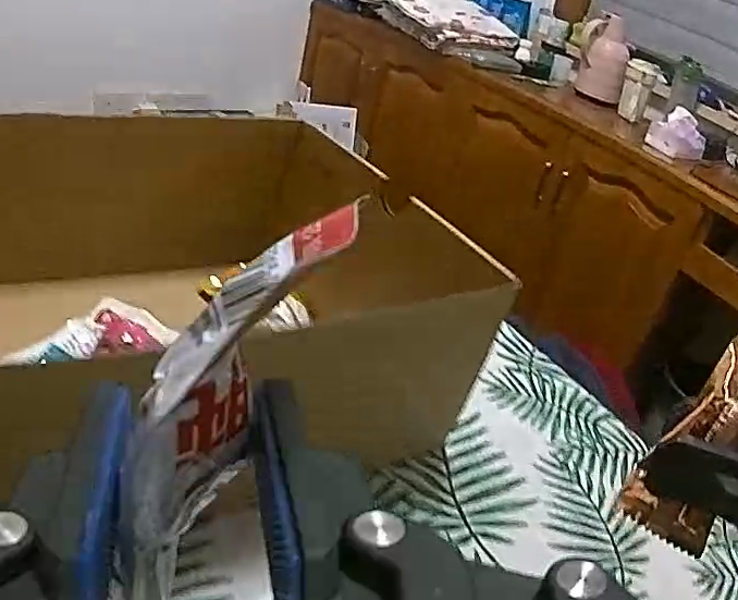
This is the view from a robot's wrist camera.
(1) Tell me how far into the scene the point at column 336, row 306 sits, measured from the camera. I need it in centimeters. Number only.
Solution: 47.5
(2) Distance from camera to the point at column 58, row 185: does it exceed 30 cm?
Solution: yes
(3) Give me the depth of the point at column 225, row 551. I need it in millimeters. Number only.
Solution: 307
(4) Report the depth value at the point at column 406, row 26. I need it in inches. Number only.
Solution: 74.5
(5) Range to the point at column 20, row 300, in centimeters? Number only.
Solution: 41.0
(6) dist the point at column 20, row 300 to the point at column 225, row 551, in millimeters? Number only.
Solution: 233
